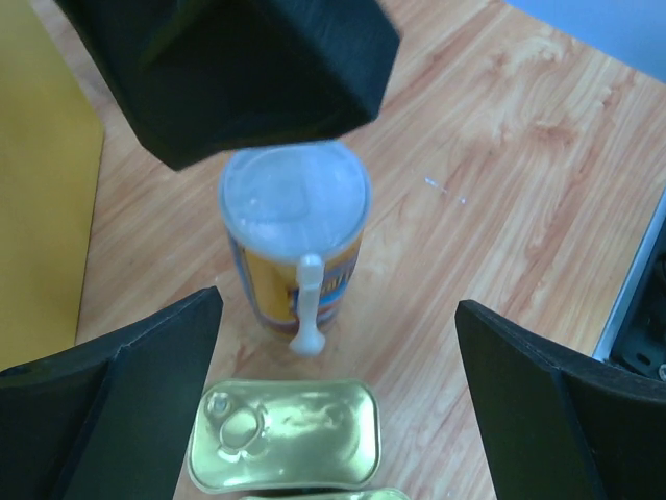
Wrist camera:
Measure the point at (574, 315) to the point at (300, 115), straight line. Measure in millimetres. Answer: Roughly 322 millimetres.
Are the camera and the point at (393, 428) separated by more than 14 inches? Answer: No.
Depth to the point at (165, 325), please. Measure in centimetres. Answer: Roughly 10.7 centimetres.
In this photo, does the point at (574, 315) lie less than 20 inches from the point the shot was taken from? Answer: Yes.
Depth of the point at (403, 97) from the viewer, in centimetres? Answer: Roughly 40.2 centimetres.
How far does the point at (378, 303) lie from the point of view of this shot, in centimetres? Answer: Roughly 30.5 centimetres.
